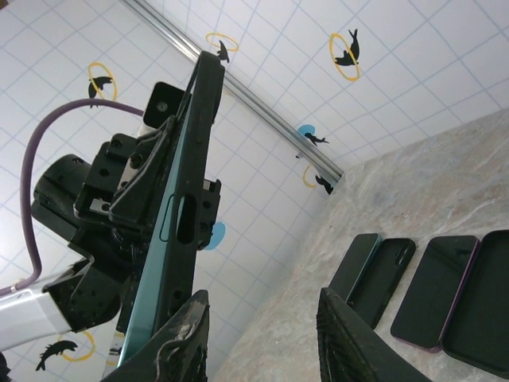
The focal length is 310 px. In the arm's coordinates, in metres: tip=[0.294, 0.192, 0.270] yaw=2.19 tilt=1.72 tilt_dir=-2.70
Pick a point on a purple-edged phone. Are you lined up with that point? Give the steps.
Purple-edged phone: at (428, 304)
Going straight down, the gripper lands: below the picture
Error right in the picture ≈ 0.004 m
Error up in the picture ≈ 0.242 m
Picture right, in the arm's axes = (cos(yaw), sin(yaw)) = (cos(2.19), sin(2.19)) = (-0.580, 0.814)
Picture up, in the arm's axes = (-sin(yaw), cos(yaw)) = (-0.814, -0.580)
Move = error right * picture right + error up * picture up = 0.004 * (-0.580, 0.814) + 0.242 * (-0.814, -0.580) = (-0.199, -0.137) m
Target = tip + move = (0.294, 0.192) + (-0.199, -0.137) = (0.095, 0.055) m
Distance to move = sqrt((-0.199)^2 + (-0.137)^2) = 0.242 m
Lined up (within 0.02 m)? 0.242 >= 0.02, so no
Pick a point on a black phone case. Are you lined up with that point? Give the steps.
Black phone case: at (370, 298)
Going straight down, the gripper lands: below the picture
Error right in the picture ≈ -0.052 m
Error up in the picture ≈ 0.325 m
Picture right, in the arm's axes = (cos(yaw), sin(yaw)) = (cos(2.19), sin(2.19)) = (-0.580, 0.814)
Picture up, in the arm's axes = (-sin(yaw), cos(yaw)) = (-0.814, -0.580)
Move = error right * picture right + error up * picture up = -0.052 * (-0.580, 0.814) + 0.325 * (-0.814, -0.580) = (-0.234, -0.231) m
Target = tip + move = (0.294, 0.192) + (-0.234, -0.231) = (0.060, -0.039) m
Distance to move = sqrt((-0.234)^2 + (-0.231)^2) = 0.329 m
Lined up (within 0.02 m)? 0.329 >= 0.02, so no
